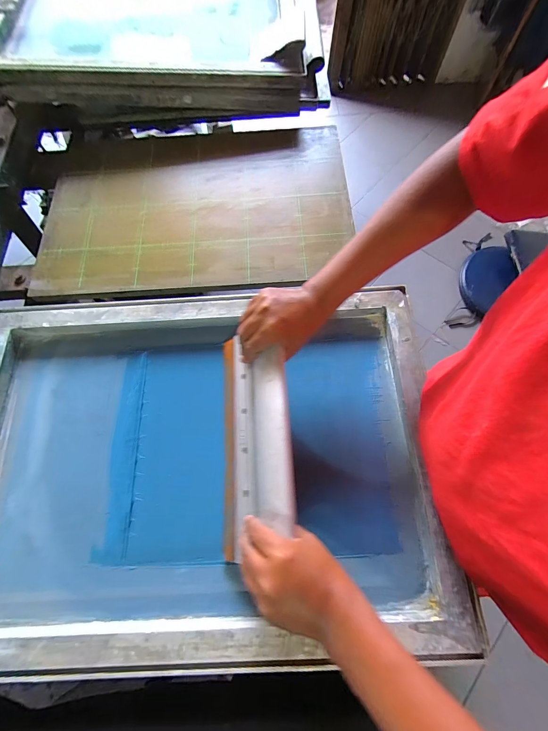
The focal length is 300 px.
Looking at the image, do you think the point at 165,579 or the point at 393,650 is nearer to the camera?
the point at 393,650

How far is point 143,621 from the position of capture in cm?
35.8

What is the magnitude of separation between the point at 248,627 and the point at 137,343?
41.3 cm

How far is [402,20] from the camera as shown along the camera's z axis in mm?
1726

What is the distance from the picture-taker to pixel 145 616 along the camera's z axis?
362mm

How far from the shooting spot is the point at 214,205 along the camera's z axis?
58.4 cm

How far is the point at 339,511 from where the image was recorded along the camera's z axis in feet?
1.292

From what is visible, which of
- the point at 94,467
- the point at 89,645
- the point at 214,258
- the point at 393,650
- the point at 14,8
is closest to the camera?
the point at 393,650

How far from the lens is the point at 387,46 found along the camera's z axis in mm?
1897

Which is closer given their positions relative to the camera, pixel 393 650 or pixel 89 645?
pixel 393 650

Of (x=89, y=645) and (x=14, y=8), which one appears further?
(x=14, y=8)

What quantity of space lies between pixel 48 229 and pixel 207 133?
0.444m

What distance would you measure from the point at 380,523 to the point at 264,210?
573 millimetres

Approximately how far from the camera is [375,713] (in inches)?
9.48

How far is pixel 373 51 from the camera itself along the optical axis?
74.01 inches

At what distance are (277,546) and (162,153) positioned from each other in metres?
0.937

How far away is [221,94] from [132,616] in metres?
0.925

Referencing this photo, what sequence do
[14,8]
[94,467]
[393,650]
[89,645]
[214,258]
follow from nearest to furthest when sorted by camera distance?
[393,650] → [89,645] → [94,467] → [214,258] → [14,8]

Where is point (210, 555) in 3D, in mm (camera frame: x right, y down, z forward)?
(-82, 246, 385)

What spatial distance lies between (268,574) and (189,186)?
0.656m

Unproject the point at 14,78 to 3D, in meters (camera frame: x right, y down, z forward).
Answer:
(-0.510, -0.563, 0.583)

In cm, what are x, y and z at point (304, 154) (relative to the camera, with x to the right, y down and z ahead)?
(6.6, -44.7, 63.0)

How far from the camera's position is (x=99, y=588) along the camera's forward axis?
373mm
